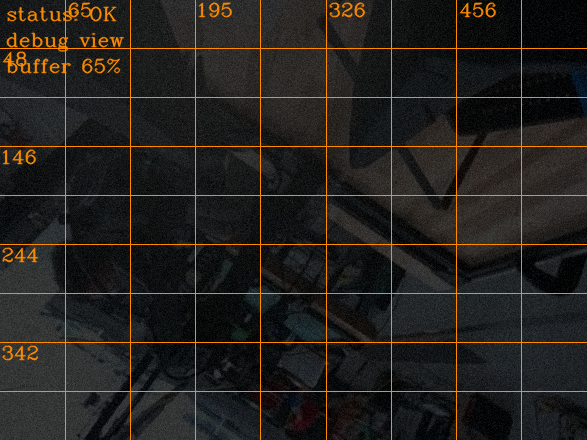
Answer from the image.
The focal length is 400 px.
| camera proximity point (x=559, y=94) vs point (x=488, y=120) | Point (x=559, y=94). |
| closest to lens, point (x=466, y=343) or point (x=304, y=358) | Point (x=304, y=358). |
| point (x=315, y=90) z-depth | 59.8 cm. |
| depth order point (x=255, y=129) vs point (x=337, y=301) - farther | Point (x=337, y=301). |
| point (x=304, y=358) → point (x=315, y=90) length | 157.5 cm. |
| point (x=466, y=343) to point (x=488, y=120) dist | 371.5 cm. |
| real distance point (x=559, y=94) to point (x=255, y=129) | 55.0 cm. |
